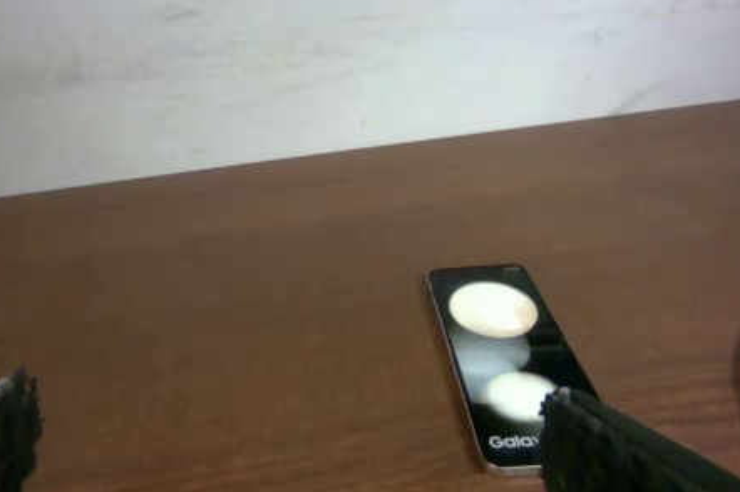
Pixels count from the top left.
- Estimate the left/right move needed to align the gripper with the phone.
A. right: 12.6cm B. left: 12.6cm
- A
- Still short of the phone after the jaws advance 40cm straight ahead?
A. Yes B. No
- B
